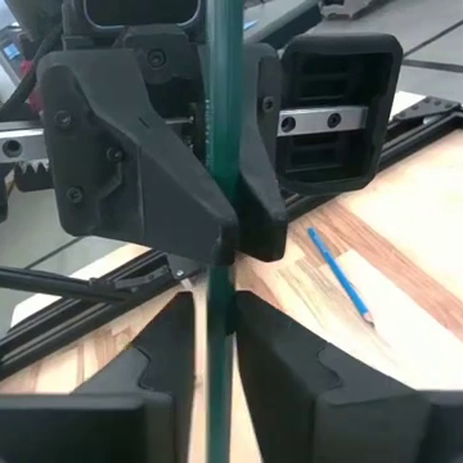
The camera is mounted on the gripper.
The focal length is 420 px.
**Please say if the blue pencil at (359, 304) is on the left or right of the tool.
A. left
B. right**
B. right

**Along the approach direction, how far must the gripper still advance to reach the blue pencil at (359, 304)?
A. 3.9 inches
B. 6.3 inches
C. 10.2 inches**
C. 10.2 inches

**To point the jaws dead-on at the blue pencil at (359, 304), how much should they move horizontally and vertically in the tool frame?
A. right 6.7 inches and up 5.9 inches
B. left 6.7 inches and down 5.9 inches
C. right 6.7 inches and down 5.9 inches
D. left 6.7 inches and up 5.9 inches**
C. right 6.7 inches and down 5.9 inches

